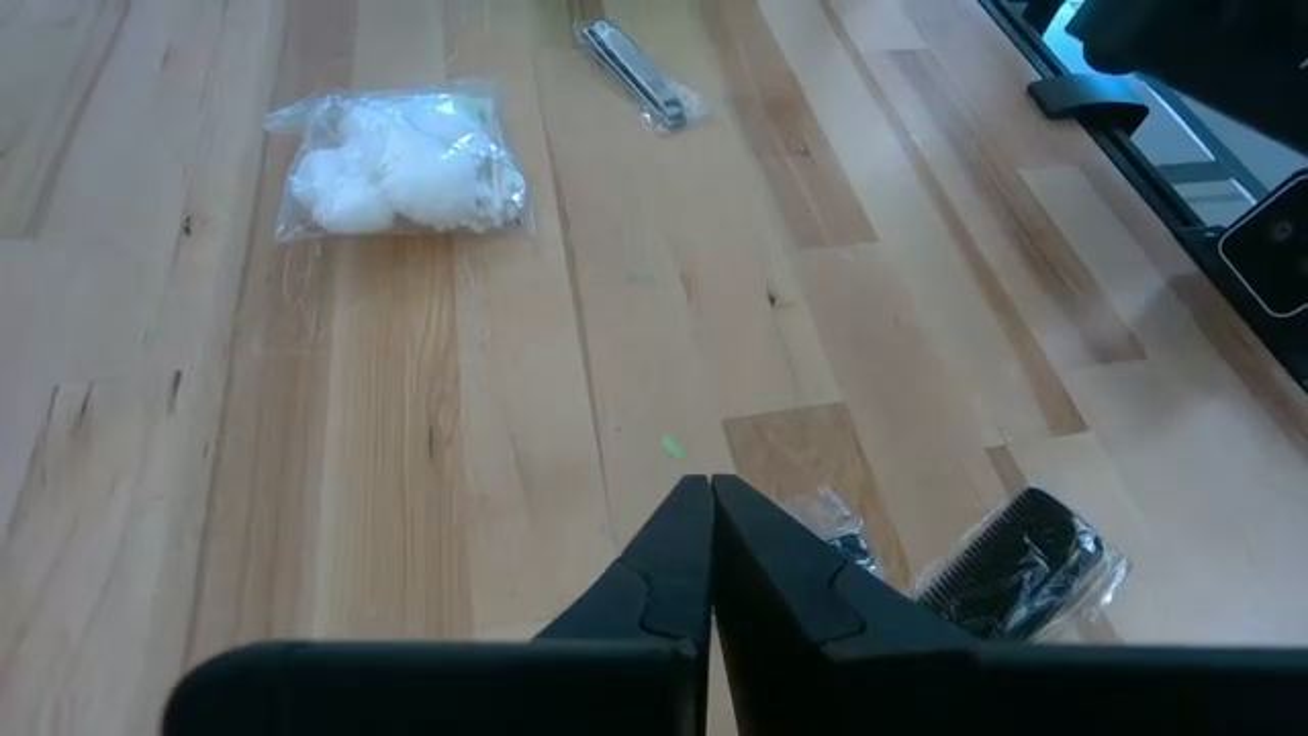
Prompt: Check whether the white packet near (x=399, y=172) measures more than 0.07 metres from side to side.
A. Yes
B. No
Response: A

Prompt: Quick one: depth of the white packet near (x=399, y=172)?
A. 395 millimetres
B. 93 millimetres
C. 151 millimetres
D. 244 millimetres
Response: D

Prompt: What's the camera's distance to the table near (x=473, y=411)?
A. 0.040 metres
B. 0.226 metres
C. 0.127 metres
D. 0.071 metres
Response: B

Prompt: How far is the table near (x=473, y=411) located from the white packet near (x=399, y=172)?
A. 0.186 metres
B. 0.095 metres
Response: B

